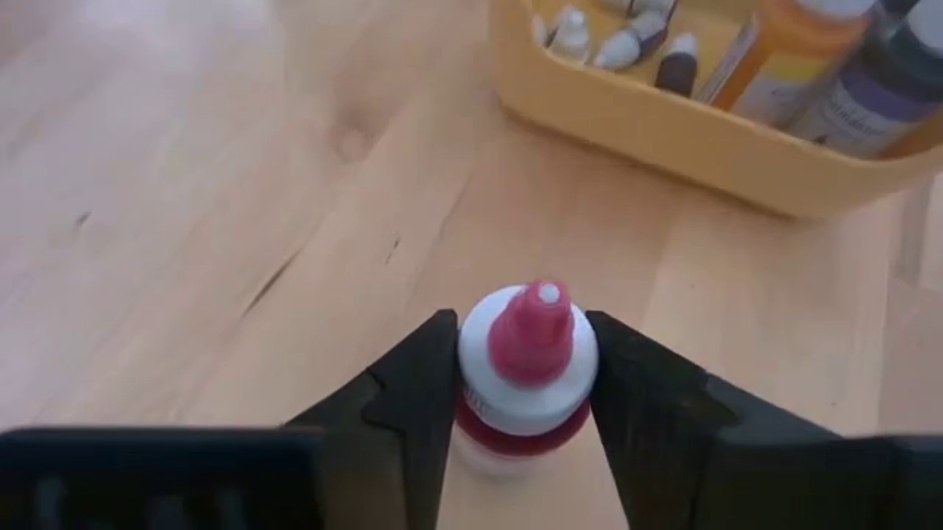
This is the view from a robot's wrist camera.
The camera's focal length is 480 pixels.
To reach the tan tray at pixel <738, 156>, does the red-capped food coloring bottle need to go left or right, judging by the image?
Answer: Right.
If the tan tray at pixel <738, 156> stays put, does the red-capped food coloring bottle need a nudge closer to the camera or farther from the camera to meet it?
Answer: Farther.
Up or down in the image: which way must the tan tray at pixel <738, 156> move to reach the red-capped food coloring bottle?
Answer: Down.
